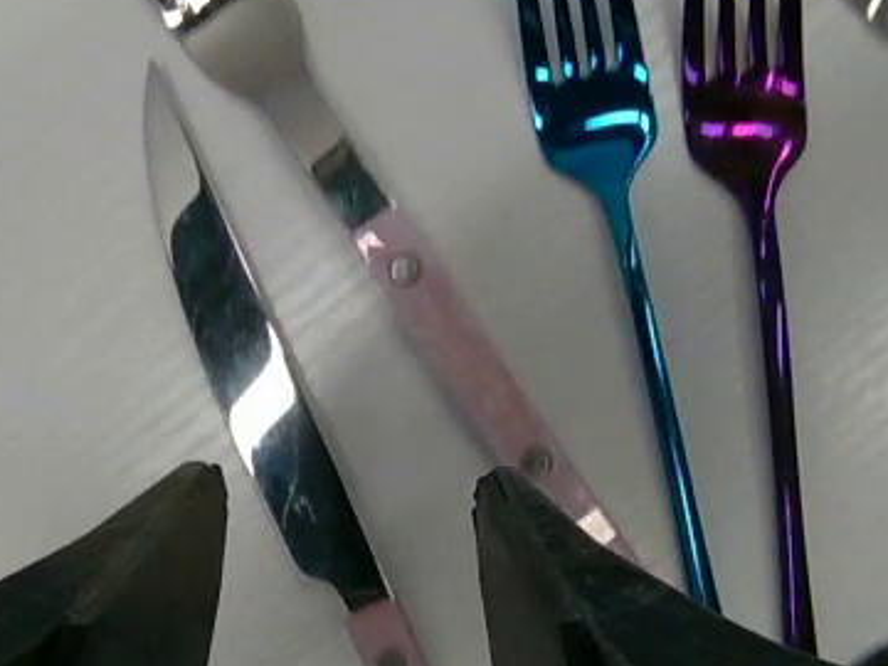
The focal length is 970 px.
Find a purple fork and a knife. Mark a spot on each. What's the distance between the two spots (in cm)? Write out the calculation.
Purple fork: pixel (741, 109), depth ≈ 18.9 cm
Knife: pixel (255, 376), depth ≈ 20.4 cm
Difference across the image ≈ 11.1 cm
Depth difference = 20.4 − 18.9 = 1.5 cm
Distance = √(difference across the image² + depth difference²) = √(11.1² + 1.5²) = 11.2 cm
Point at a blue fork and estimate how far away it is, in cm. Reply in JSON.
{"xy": [593, 112], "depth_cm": 19.2}
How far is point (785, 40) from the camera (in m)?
0.19
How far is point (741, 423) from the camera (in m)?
0.20
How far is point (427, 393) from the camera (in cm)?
20.3
